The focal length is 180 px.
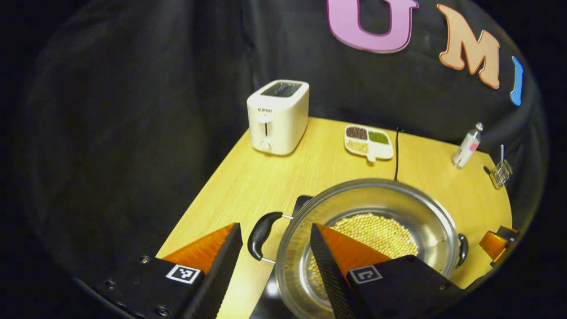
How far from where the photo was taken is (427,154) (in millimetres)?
494

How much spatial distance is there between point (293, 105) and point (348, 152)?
0.240 m

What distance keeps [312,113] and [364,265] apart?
2.207 feet

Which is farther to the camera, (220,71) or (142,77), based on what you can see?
(220,71)

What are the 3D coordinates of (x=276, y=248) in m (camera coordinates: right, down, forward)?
(-0.011, 0.184, 0.294)

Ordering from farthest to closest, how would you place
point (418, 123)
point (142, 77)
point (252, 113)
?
point (418, 123) > point (252, 113) > point (142, 77)

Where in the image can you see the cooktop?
[277, 318]

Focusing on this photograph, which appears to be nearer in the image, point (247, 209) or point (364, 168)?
point (247, 209)

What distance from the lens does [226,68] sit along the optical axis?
46.8cm

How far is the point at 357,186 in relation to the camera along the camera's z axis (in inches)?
9.23

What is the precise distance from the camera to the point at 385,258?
7.9 centimetres

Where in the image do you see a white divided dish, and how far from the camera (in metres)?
[368, 141], 0.526 metres

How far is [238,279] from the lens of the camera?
0.778 feet

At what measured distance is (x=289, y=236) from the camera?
0.613 feet

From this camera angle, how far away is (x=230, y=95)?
53.2 cm

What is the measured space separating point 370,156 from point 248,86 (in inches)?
20.41

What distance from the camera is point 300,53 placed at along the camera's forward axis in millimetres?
518

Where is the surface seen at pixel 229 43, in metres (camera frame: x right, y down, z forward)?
(-0.166, -0.412, 0.437)

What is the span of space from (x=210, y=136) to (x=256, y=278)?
1.353 ft

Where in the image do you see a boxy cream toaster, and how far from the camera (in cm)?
[277,117], 39.4 cm
